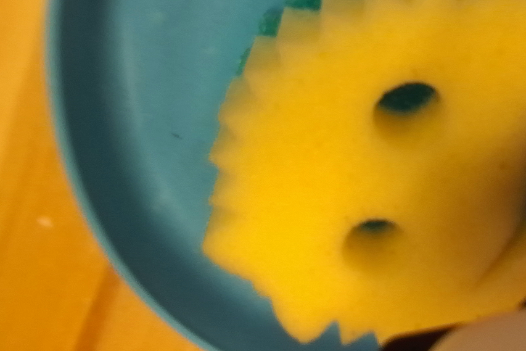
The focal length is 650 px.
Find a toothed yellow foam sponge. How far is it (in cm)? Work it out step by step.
Location: (375, 149)
Edge pixels: (249, 51), (525, 217)
Size in pixels = sqrt((525 - 249)^2 + (217 - 51)^2) = 322 px
True size ≈ 7.5 cm
Depth = focal length * true size / size in pixels = 650 * 7.5 / 322 = 15.1 cm
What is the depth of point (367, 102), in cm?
13.9
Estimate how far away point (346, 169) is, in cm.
14.6
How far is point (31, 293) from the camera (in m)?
0.192
